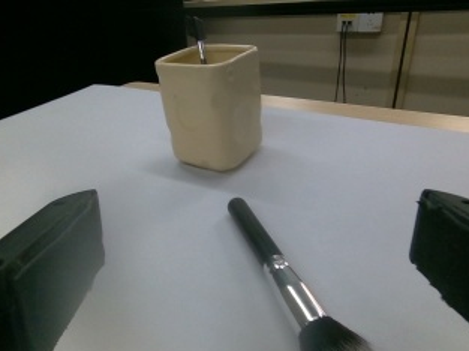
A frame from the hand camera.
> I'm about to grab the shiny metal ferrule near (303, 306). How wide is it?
Approx. 0.014 m.
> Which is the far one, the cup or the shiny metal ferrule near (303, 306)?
The cup.
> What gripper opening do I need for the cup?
Approx. 0.095 m.
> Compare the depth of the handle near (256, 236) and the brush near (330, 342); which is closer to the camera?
The brush.
